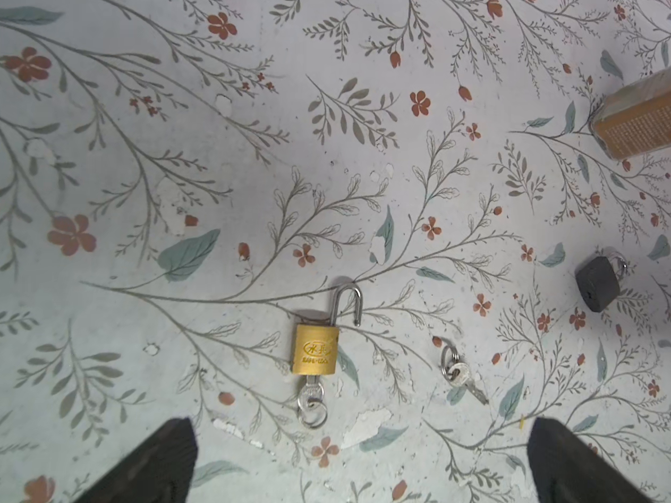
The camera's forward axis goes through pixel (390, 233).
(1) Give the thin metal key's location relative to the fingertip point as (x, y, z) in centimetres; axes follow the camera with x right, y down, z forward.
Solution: [6.3, 3.6, 13.8]
